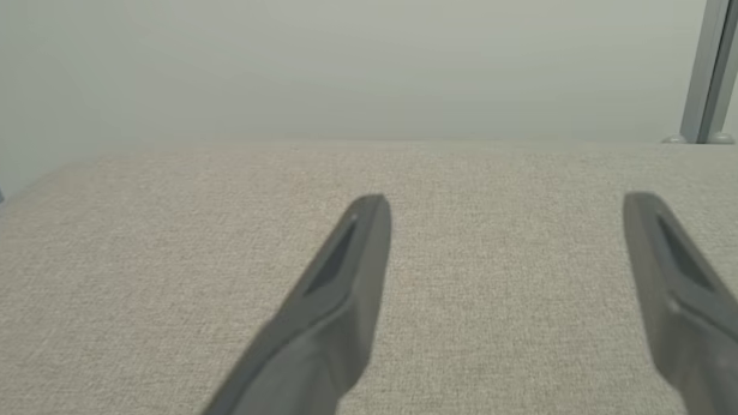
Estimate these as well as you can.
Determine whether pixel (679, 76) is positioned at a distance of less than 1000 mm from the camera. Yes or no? yes
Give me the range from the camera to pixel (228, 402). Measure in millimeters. The camera is 74 mm from pixel (228, 402).
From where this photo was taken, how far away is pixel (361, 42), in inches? Looks like 29.8 in.
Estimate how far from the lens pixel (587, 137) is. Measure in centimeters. I'd say 76.8 cm.
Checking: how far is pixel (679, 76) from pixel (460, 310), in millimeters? The distance is about 590 mm.
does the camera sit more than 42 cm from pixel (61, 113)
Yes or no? yes
